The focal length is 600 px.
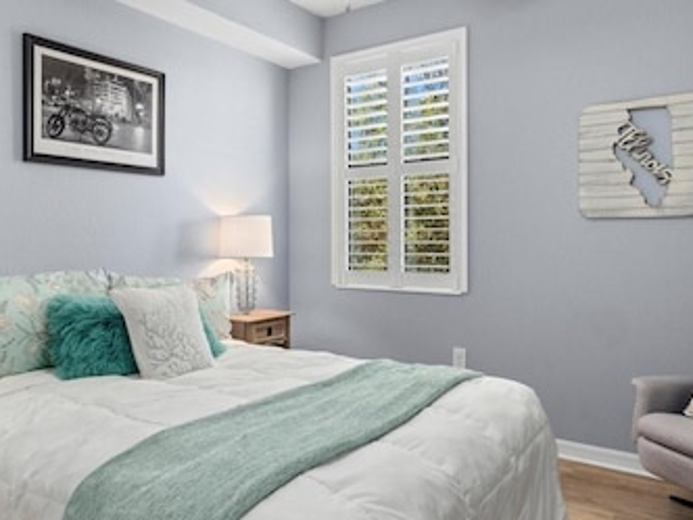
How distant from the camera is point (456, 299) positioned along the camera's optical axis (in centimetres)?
373

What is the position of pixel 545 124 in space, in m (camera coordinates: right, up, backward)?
(1.11, 0.76, -3.39)

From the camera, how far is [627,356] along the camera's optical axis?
3198 millimetres

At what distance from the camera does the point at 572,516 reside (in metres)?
2.69

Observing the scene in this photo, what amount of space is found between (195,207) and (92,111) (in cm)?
87

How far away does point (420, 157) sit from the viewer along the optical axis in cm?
381

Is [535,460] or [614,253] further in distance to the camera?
[614,253]

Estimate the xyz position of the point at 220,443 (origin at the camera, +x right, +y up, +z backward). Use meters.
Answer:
(-0.34, -0.49, -1.58)

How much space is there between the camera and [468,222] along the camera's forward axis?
3.66 m

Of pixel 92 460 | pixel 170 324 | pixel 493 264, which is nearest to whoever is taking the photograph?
pixel 92 460

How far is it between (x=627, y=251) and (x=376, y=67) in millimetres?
1944

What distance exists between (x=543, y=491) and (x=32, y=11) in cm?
301

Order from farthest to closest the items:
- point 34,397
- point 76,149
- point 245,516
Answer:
point 76,149, point 34,397, point 245,516

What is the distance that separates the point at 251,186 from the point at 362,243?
855 millimetres

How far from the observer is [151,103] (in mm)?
3297

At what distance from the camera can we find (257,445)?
155 centimetres

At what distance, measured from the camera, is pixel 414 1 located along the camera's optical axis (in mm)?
3791

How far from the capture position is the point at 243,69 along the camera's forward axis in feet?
13.0

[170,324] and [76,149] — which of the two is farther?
[76,149]

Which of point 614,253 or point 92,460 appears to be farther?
point 614,253

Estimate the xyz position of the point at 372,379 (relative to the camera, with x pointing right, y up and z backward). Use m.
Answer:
(0.09, -0.44, -2.23)

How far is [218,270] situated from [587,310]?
2193mm

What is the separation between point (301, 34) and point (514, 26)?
138cm
